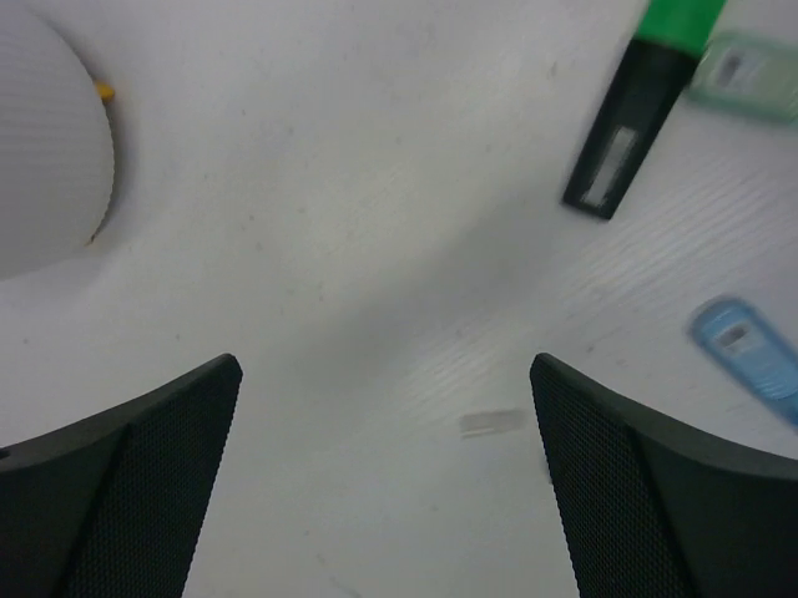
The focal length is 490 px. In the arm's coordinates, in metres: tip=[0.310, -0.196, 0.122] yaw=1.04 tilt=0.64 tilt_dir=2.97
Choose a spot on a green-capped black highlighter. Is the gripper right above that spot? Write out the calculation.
Green-capped black highlighter: pixel (661, 61)
Where the gripper would land: (443, 297)
Error right in the image ≈ 0.089 m
Error up in the image ≈ 0.107 m
Image right, in the arm's axes = (cos(yaw), sin(yaw)) = (cos(1.04), sin(1.04)) = (0.506, 0.862)
Image up, in the arm's axes = (-sin(yaw), cos(yaw)) = (-0.862, 0.506)
Move = error right × image right + error up × image up = 0.089 × (0.506, 0.862) + 0.107 × (-0.862, 0.506) = (-0.047, 0.131) m
Target = tip + move = (0.310, -0.196) + (-0.047, 0.131) = (0.263, -0.065) m
Distance to move = √((-0.047)² + 0.131²) = 0.139 m
Lined up (within 0.02 m)? 0.139 ≥ 0.02, so no
